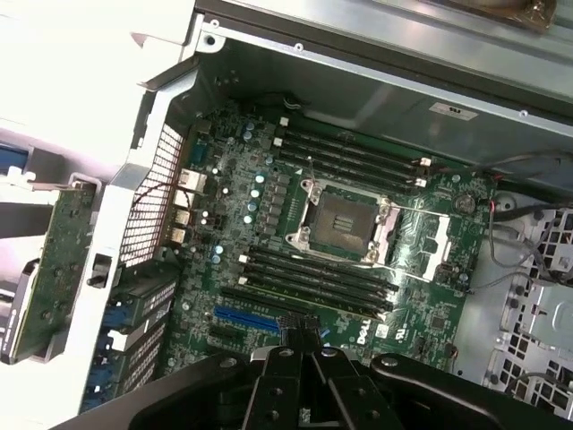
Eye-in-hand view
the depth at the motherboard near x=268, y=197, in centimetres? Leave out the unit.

35

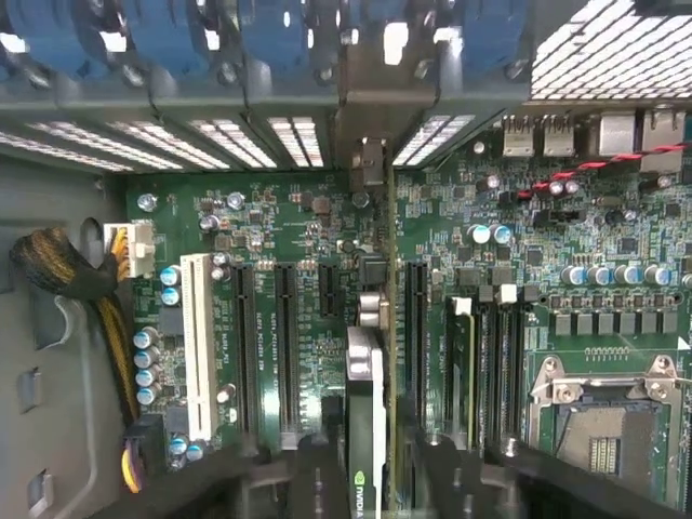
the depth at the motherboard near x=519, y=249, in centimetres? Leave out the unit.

20

